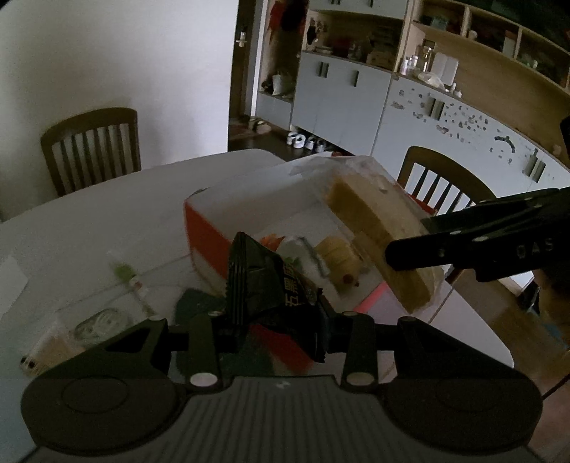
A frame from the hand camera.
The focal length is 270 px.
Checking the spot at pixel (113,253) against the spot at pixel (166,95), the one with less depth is the spot at pixel (113,253).
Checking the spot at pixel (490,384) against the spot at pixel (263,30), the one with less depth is the spot at pixel (490,384).
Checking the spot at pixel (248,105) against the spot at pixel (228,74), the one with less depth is the spot at pixel (228,74).
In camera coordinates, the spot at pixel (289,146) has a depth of 2.527m.
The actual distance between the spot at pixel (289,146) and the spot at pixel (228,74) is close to 1.458m.
